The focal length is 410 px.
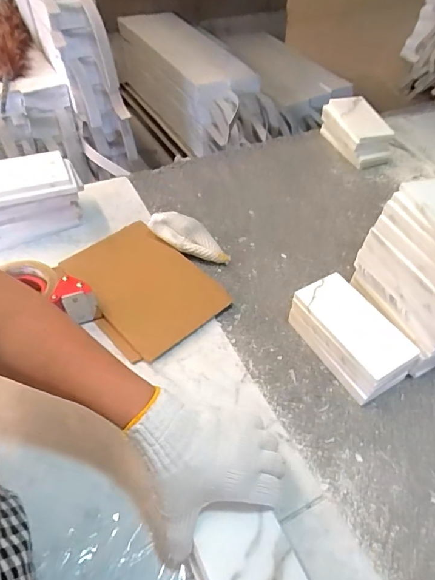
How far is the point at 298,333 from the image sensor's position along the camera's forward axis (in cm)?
57.2

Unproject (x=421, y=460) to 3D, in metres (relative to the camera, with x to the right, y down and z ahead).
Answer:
(0.234, 0.196, 0.470)

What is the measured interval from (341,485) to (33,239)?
21.48 inches

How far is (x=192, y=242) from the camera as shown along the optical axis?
62.5cm

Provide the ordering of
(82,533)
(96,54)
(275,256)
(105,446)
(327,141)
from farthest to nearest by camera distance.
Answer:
(96,54)
(327,141)
(275,256)
(105,446)
(82,533)

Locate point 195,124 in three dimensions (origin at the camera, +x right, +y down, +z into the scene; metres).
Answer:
(-0.099, -0.736, 1.852)

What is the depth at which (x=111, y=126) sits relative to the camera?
1510mm

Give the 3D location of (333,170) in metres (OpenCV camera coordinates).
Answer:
(0.237, -0.242, 0.839)

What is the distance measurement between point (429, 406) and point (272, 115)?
5.352 ft

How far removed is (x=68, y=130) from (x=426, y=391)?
1402mm

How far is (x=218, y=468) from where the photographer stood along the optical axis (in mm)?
337

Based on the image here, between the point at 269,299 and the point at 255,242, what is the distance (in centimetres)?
12.3

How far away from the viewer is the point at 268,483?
1.177ft

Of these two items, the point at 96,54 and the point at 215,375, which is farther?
the point at 96,54

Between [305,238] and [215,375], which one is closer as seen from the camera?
[215,375]

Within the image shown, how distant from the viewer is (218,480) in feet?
1.109

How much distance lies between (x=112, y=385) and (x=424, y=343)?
0.371m

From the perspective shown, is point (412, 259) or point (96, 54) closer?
point (412, 259)

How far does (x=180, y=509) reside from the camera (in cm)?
33.7

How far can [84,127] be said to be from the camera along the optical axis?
4.742 ft

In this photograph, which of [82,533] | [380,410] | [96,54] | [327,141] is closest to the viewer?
[82,533]

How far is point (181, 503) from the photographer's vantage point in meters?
0.336

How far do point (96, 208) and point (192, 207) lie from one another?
0.162 metres
